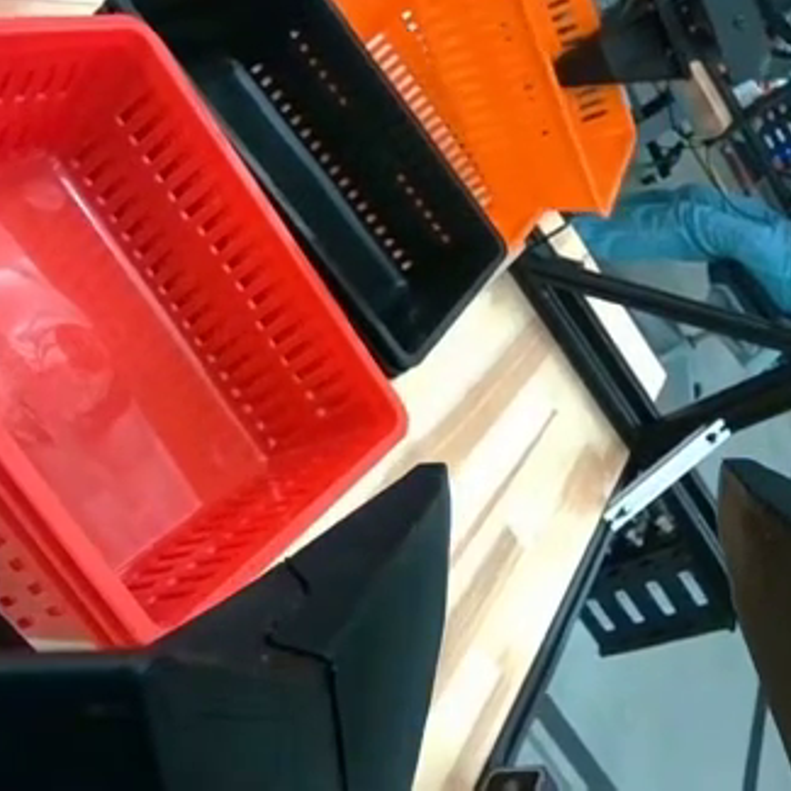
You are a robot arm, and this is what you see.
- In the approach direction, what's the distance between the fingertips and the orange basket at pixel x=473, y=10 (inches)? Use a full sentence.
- The gripper's remaining advance to be level with the orange basket at pixel x=473, y=10 is 14.3 inches.
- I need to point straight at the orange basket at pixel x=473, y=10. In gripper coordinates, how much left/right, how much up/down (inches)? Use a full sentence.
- In the gripper frame, pointing the fingers straight at the orange basket at pixel x=473, y=10 calls for a shift of 1.3 inches left and 3.5 inches up.
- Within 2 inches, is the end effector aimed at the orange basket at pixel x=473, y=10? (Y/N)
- N.
